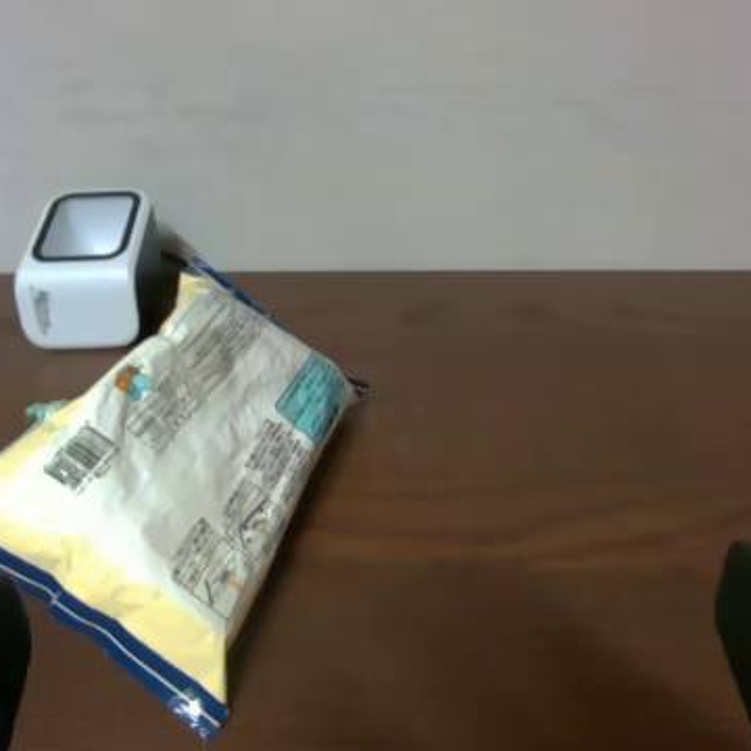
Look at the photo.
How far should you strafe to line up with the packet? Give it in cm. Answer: left: 8.6
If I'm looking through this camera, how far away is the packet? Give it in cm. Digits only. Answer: 25.9
